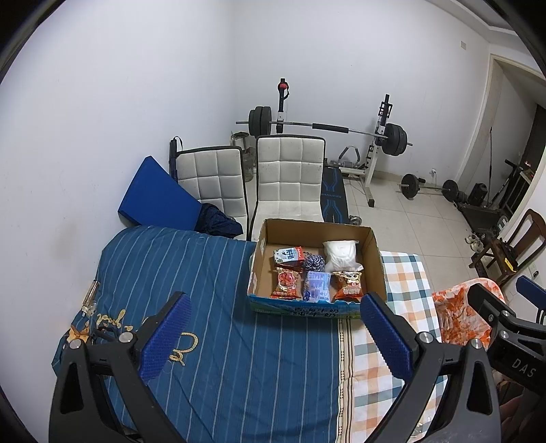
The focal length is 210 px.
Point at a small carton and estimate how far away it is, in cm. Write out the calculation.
Position in the image: (288, 254)
Edge pixels: (273, 259), (303, 255)
Span in pixels = √((303 - 273)² + (259 - 255)²) = 30 px
Real span ≈ 8.8 cm
Distance = focal length × real span / span in pixels = 210 × 8.8 / 30 = 61.6 cm
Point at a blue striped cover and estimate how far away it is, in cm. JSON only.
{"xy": [191, 273], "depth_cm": 59.0}
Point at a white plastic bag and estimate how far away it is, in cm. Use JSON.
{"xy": [340, 254], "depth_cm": 57.7}
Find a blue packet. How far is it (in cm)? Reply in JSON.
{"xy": [316, 285], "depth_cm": 53.2}
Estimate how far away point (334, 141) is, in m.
2.004
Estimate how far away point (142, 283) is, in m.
0.539
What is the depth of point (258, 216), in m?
1.209
